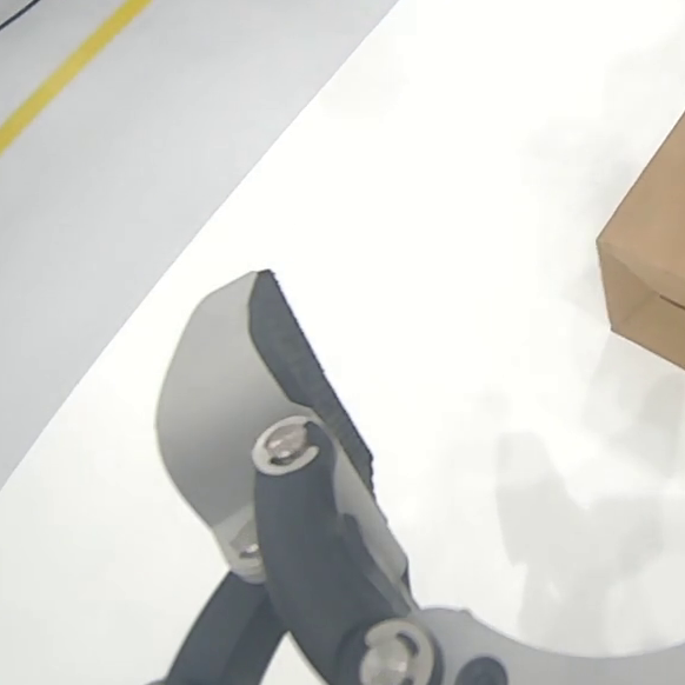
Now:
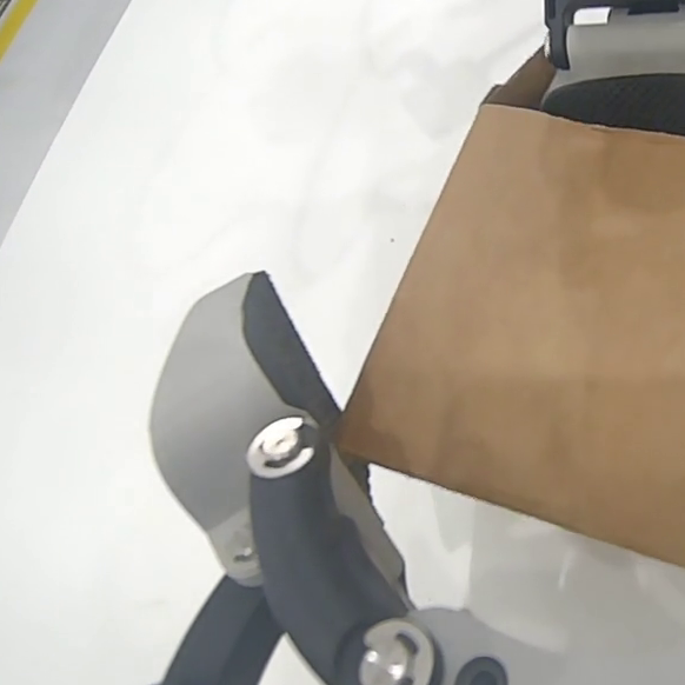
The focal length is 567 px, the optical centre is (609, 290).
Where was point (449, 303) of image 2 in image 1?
[682, 218]
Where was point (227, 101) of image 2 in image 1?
[501, 48]
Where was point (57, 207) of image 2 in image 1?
[359, 80]
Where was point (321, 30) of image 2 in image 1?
[581, 18]
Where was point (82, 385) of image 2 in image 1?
[357, 206]
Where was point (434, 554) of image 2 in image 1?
[572, 387]
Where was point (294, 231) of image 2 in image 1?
[529, 153]
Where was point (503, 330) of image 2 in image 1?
out of view
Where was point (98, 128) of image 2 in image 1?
[400, 35]
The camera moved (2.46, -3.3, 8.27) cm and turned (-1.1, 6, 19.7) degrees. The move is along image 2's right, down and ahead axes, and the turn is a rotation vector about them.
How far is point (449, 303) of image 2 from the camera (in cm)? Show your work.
Same point in image 1: (682, 218)
Lens distortion: small
Without the rotation = (682, 218) rotated by (1.1, -6, -19.7) degrees = (593, 197)
Shift in x = 593 - 449 = 144 px
Pixels from centre = 593 - 609 = -16 px
Depth = (focal length × move right - pixels from centre × move ahead) / shift = (567 × 2.46 - (-16) × 8.27) / 144 = (1394.82 - (-132.32)) / 144 = 1527.14 / 144 = 10.6 cm
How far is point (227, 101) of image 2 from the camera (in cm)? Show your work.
Same point in image 1: (501, 48)
Lens distortion: too large to triangulate
Depth by eye ≈ 25.2 cm
